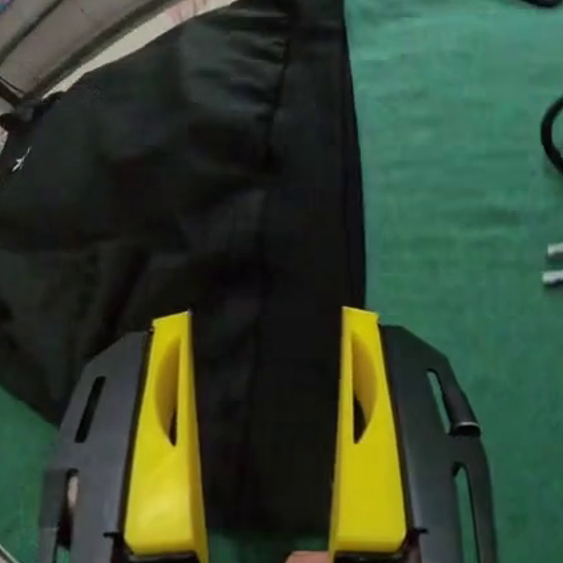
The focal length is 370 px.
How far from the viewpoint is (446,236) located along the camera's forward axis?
8.20 inches

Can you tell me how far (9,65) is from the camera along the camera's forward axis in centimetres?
127.0

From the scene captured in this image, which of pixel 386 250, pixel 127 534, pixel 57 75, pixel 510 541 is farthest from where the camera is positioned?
pixel 57 75

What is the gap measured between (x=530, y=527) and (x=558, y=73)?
299 mm

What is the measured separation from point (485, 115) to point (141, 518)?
11.48 inches

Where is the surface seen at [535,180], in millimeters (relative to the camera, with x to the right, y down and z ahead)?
(154, -65, 195)

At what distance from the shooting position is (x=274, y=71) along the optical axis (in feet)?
1.108

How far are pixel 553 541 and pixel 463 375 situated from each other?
9.3cm

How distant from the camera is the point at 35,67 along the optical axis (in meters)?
1.306

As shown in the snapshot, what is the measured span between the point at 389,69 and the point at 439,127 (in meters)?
0.092

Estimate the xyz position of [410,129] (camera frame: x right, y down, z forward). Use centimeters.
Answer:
(9.3, -11.2, 25.5)

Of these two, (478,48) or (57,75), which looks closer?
(478,48)

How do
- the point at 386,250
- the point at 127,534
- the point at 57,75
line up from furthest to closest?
the point at 57,75
the point at 386,250
the point at 127,534

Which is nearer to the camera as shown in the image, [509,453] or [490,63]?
[509,453]

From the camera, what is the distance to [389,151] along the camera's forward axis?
0.254 metres

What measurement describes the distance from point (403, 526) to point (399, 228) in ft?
0.627

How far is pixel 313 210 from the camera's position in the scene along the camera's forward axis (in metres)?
0.253

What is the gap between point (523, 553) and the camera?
0.121 metres

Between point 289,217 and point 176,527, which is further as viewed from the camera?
point 289,217

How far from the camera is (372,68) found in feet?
1.006

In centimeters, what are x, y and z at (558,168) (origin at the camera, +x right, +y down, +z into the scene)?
(16.8, -7.3, 18.9)

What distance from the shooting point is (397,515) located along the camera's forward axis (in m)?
0.059
